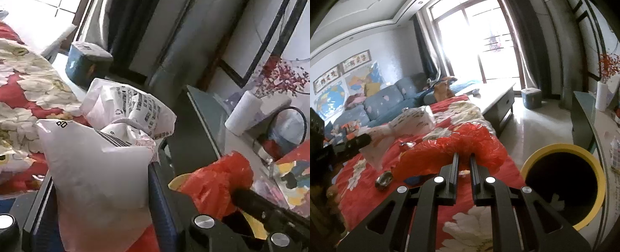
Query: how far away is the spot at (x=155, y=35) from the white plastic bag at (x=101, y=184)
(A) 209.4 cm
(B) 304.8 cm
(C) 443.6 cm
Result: A
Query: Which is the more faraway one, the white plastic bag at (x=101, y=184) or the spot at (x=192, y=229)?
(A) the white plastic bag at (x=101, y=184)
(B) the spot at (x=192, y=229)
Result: A
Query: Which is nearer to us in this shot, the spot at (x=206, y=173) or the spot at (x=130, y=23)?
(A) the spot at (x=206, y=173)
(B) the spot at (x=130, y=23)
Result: A
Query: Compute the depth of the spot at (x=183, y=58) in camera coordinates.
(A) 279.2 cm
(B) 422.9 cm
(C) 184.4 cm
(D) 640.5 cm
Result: C
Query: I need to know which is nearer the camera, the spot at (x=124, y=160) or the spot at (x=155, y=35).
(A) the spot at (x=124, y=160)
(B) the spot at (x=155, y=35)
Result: A
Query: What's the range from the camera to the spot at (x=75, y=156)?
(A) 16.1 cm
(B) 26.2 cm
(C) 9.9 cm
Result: C
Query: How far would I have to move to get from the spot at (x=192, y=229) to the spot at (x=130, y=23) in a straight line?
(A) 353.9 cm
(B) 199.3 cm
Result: B
